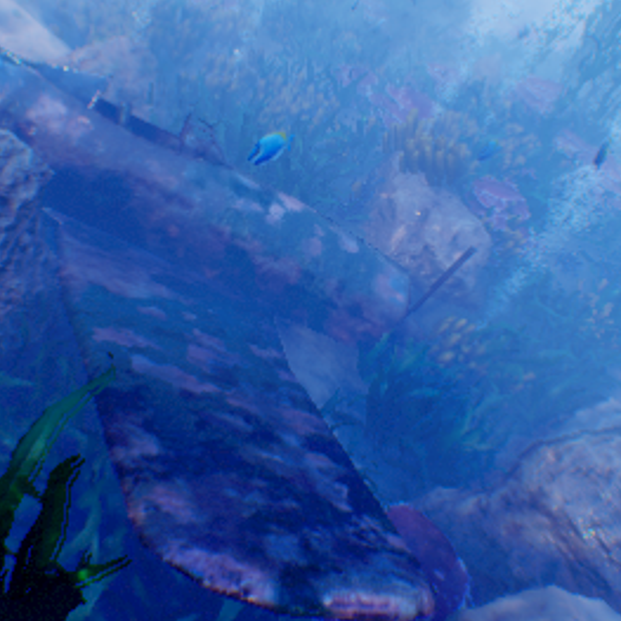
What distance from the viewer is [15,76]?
27.4 ft

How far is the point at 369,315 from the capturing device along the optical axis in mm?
10086

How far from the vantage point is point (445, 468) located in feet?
30.4

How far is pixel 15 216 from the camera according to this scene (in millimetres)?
6952

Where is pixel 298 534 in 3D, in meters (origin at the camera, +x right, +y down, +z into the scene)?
(-0.07, 1.34, 4.76)

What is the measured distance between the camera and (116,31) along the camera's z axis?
13315mm

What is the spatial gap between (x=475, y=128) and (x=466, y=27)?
11448 millimetres

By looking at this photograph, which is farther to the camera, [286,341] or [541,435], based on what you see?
[541,435]

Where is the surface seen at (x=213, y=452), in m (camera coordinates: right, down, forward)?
(-0.69, 0.98, 5.53)

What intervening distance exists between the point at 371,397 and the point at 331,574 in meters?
4.55

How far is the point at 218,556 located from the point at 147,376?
2368 mm

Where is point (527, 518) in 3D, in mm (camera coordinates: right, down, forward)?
(2173, 2032, 7772)

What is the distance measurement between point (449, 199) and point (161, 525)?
9151 mm

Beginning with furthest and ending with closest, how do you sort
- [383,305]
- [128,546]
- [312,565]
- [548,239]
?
[548,239] → [383,305] → [128,546] → [312,565]

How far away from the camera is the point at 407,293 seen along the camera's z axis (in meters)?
10.3

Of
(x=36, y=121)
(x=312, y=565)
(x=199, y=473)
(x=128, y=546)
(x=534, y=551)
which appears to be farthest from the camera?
(x=36, y=121)

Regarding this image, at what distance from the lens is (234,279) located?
9604mm

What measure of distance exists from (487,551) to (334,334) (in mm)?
3458

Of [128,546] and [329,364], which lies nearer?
[128,546]

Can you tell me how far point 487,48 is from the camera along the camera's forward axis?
2266 cm

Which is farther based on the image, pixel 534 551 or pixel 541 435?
pixel 541 435

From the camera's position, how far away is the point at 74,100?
8582mm

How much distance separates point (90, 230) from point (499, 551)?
5.80 metres
